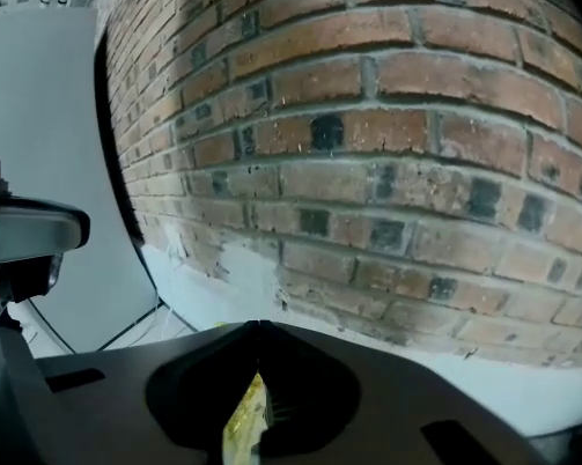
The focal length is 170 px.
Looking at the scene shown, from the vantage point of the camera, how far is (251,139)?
0.229 meters

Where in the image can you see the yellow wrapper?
(243, 442)

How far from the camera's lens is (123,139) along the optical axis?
406 millimetres

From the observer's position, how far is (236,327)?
9.4 cm

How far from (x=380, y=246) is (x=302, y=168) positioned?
0.458 ft

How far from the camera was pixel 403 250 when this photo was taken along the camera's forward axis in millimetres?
204

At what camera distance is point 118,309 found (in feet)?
1.676

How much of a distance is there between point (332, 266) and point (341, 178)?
0.415 feet

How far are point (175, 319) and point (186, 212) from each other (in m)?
0.613

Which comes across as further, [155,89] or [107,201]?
[107,201]

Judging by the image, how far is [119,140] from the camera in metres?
0.421

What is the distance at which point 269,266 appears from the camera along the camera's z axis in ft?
1.047

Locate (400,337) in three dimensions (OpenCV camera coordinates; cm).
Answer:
(19.0, 17.1, 25.0)

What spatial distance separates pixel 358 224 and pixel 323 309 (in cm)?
17.0

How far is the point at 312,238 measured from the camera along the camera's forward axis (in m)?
0.254

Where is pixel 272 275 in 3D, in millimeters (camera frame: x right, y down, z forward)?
(-34, 83, 325)

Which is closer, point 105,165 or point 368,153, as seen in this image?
point 368,153

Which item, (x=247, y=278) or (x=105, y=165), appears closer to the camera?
(x=247, y=278)
